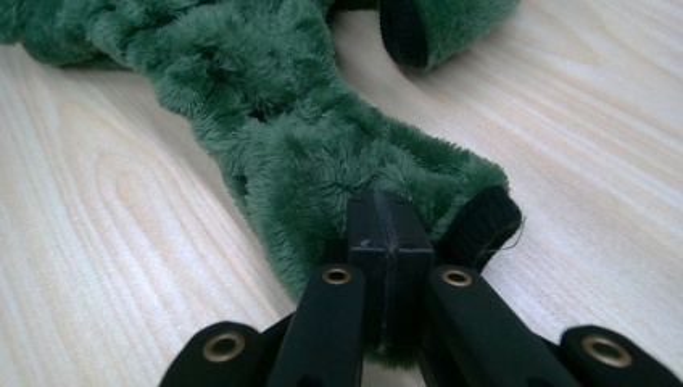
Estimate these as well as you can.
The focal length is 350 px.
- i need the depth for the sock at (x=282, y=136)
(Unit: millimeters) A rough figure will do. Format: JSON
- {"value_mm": 98}
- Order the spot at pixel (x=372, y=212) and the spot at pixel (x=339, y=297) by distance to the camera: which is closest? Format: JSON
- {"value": "spot at pixel (x=339, y=297)"}
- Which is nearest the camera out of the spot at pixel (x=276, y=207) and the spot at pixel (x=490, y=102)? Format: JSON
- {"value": "spot at pixel (x=276, y=207)"}
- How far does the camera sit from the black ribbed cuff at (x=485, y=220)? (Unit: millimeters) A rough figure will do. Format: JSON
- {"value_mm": 84}
